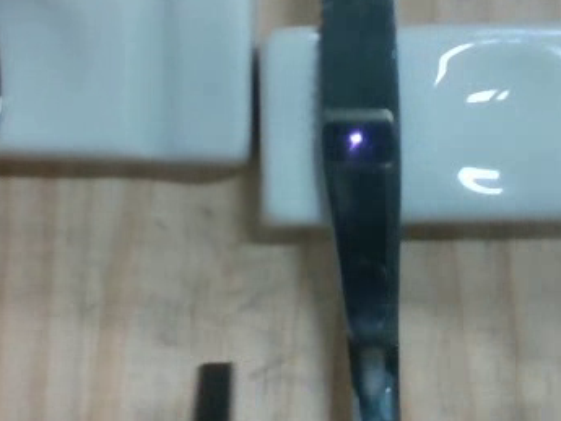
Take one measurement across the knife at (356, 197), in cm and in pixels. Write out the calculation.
True size ≈ 1.7 cm
Edges: (327, 198), (398, 197)
Size in the image = √((398 - 327)² + (198 - 197)²) = 71 px
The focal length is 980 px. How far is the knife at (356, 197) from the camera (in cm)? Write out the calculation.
Distance from the camera = focal length × true size / size in the image = 980 × 1.7 / 71 = 23.5 cm
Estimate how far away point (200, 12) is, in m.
0.230
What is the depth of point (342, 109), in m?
0.228
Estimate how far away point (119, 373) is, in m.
0.248
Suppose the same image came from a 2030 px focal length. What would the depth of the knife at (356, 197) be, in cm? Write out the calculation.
Distance from the camera = focal length × true size / size in the image = 2030 × 1.7 / 71 = 48.6 cm
